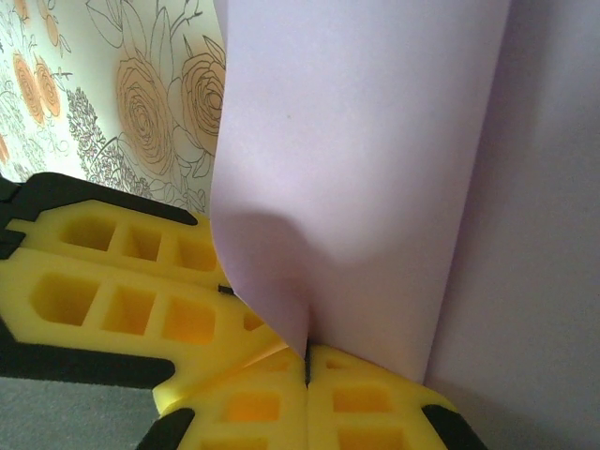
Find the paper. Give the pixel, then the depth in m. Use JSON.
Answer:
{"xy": [375, 169], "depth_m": 0.057}

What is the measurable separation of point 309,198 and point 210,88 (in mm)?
48

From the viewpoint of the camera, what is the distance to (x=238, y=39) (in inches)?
2.42

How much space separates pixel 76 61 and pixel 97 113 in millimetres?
22

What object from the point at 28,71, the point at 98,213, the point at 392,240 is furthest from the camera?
the point at 28,71

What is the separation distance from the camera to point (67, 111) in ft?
0.584

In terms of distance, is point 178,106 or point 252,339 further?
point 178,106

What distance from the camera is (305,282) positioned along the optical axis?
0.074 metres

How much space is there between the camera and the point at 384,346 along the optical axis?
0.071 metres

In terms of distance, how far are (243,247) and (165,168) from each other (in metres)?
0.067

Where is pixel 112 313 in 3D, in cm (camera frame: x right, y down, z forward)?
(-3.7, 1.7, 7.0)

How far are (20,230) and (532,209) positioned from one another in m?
0.092

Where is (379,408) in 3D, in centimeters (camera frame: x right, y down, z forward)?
(1.5, 3.5, 7.0)

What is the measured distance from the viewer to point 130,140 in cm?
13.7

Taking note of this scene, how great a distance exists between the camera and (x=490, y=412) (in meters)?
0.067

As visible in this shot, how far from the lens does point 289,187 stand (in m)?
0.065

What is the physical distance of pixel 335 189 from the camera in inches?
2.41
